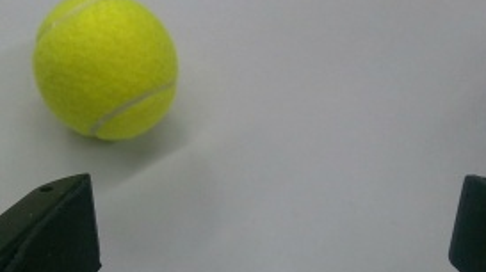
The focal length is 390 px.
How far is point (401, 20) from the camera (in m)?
0.31
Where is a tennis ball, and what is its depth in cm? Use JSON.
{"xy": [105, 64], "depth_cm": 15.4}
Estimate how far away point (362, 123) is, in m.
0.25
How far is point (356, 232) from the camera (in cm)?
21.6
